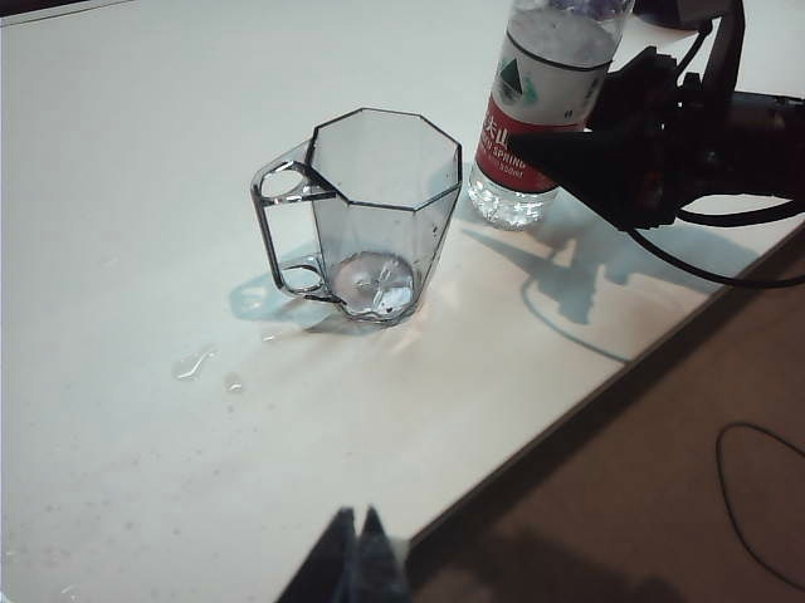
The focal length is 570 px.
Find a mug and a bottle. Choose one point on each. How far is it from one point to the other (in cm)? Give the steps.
Mug: pixel (371, 207), depth ≈ 26.2 cm
Bottle: pixel (540, 101), depth ≈ 32.6 cm
Offset in the image plane ≈ 11.6 cm
Depth offset = 32.6 − 26.2 = 6.4 cm
Total distance = √(offset in the image plane² + depth offset²) = √(11.6² + 6.4²) = 13.2 cm
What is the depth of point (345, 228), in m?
0.278
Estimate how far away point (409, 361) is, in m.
0.335
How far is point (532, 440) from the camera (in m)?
0.313
